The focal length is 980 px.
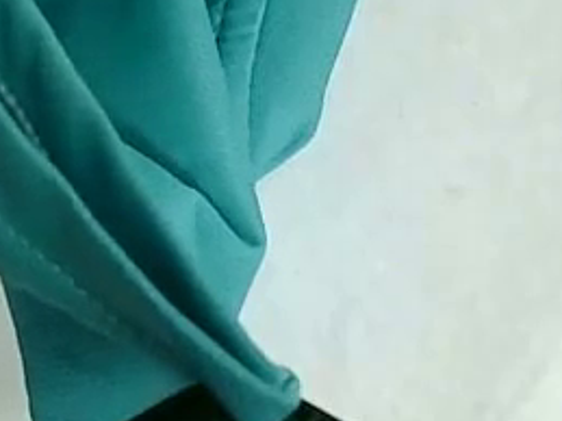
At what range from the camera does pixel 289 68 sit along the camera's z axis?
0.185 meters

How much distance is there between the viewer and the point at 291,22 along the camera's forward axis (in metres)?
0.182

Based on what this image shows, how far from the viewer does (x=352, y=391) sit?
207 mm

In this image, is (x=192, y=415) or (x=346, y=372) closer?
(x=192, y=415)

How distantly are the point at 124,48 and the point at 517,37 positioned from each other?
76 mm

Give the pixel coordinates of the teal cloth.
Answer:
(24, 16)

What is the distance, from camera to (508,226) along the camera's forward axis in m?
0.201

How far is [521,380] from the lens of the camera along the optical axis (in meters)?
0.208

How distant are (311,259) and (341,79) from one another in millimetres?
37

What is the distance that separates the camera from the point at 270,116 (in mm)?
187

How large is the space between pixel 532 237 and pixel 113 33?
0.093m

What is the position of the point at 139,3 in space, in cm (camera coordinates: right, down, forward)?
(-2.4, -3.6, 17.3)

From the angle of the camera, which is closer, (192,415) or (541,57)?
(192,415)

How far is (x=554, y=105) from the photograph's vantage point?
0.646 feet

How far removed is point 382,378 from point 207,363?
8.1 cm

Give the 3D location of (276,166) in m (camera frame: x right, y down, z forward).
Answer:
(-0.001, -0.009, 0.195)

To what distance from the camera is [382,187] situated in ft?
0.652

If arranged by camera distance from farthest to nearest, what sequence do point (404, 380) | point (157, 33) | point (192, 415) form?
point (404, 380)
point (157, 33)
point (192, 415)
